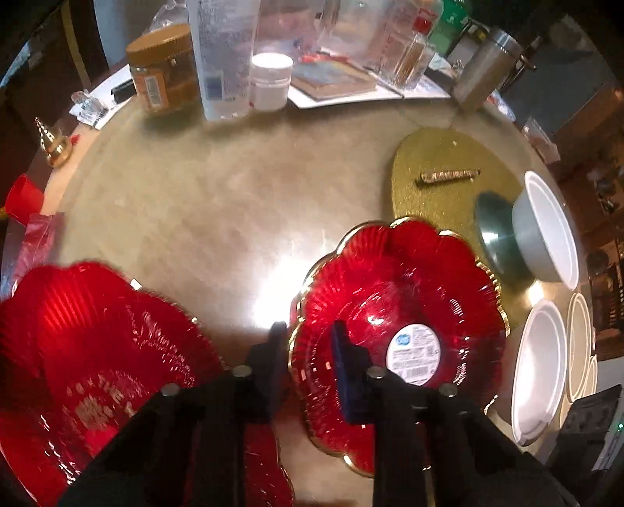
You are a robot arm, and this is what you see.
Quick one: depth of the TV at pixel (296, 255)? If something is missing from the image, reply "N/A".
N/A
